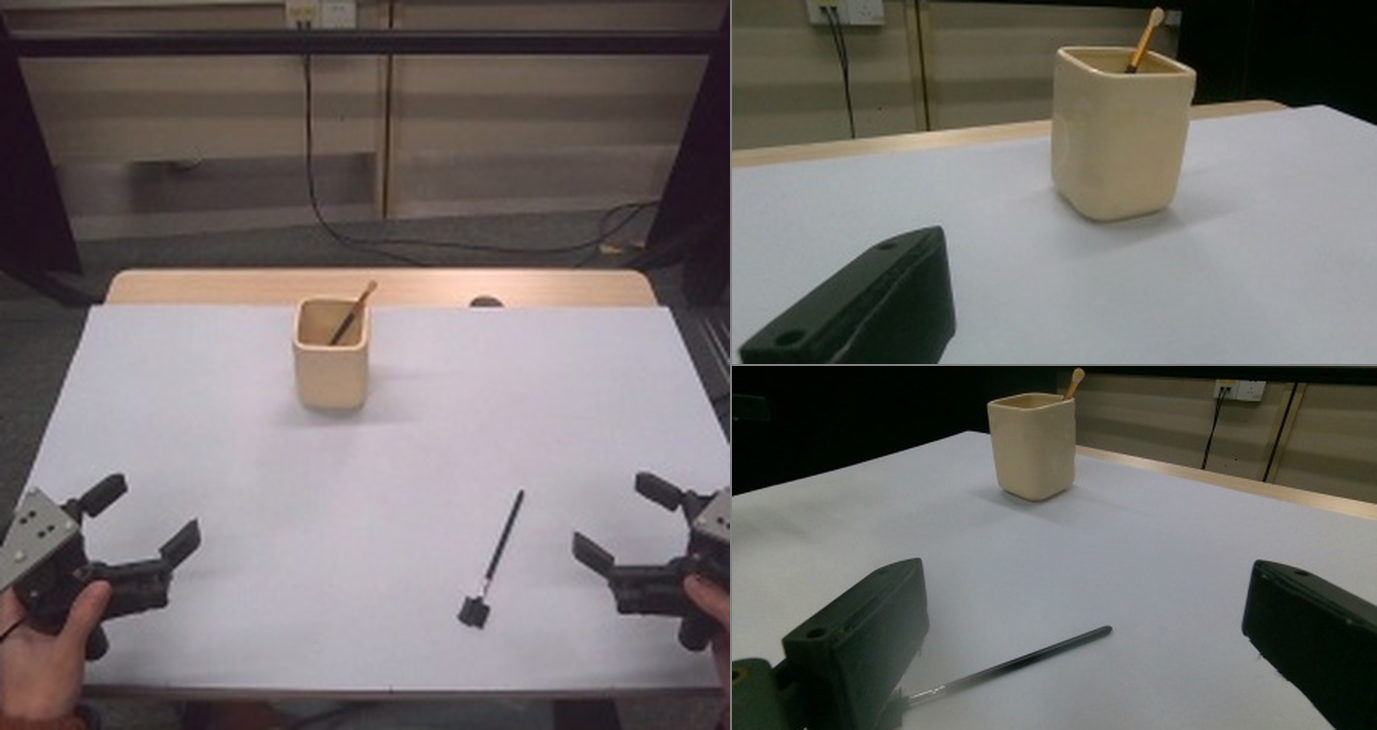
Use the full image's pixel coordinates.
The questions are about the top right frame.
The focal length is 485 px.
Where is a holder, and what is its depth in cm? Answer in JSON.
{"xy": [1124, 133], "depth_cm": 31.3}
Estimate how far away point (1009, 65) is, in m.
1.55
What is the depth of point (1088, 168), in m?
0.33
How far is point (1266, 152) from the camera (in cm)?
51.9
